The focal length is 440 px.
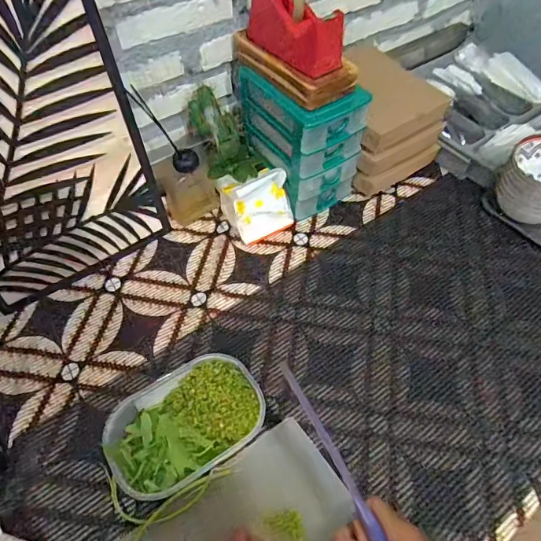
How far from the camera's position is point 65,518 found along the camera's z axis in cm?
52.5

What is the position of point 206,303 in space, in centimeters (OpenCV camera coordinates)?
(-10.3, 5.2, 70.9)

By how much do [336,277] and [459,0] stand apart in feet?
2.611

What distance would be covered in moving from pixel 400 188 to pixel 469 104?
288 mm

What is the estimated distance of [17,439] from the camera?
0.581 m

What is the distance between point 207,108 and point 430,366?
1.815 feet

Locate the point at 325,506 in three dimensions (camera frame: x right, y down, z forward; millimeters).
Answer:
(68, 290, 544)

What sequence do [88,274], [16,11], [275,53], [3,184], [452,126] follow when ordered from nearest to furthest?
1. [16,11]
2. [3,184]
3. [275,53]
4. [88,274]
5. [452,126]

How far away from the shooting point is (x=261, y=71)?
2.333 ft

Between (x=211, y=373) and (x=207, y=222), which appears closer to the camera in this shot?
(x=211, y=373)

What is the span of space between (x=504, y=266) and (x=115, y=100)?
67.1 cm

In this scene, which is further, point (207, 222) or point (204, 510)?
point (207, 222)

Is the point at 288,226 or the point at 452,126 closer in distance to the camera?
the point at 288,226

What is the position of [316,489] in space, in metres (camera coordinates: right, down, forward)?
(0.057, 0.273, 0.553)

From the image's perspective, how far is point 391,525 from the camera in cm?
40.5

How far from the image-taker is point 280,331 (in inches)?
26.77

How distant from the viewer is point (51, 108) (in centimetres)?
58.6

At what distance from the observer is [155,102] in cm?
74.6

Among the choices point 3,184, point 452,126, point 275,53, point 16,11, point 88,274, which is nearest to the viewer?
point 16,11

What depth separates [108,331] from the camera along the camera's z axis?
2.248 ft

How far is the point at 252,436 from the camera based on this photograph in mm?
541

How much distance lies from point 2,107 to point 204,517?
0.559 metres

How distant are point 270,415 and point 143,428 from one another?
0.545 feet
